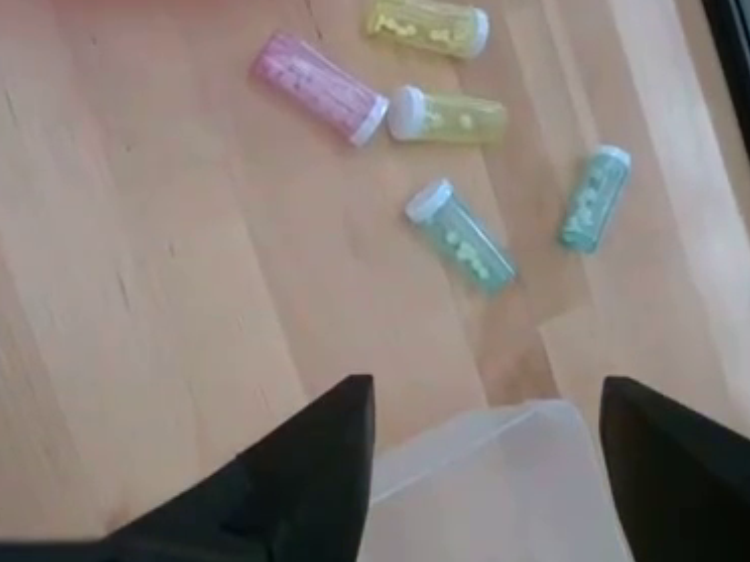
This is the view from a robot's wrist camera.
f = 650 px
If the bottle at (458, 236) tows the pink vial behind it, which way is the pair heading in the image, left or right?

Right

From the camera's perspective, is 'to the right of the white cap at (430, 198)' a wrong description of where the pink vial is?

Yes

